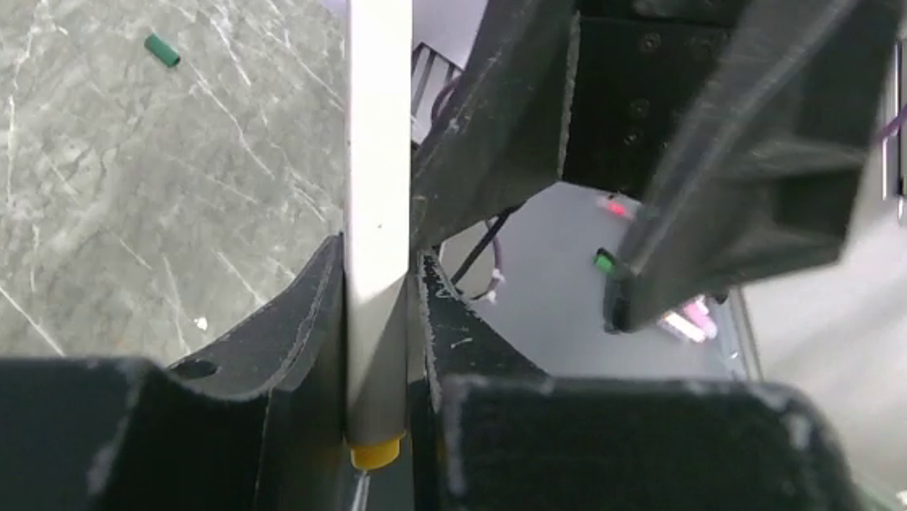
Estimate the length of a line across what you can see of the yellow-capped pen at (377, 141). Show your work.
Real size ≈ 1.1 cm
Endpoints: (349, 141), (410, 142)
Size in pixels = √((410 − 349)² + (142 − 141)²) = 61 px
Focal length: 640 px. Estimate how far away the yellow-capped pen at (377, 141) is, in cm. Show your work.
Distance from the camera = focal length × real size ÷ size in pixels = 640 × 1.1 ÷ 61 = 11.5 cm
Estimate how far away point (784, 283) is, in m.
0.97
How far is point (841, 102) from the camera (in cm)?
13.1
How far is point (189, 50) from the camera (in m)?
0.56
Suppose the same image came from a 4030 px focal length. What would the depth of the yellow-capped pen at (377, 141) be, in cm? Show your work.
Distance from the camera = focal length × real size ÷ size in pixels = 4030 × 1.1 ÷ 61 = 72.7 cm
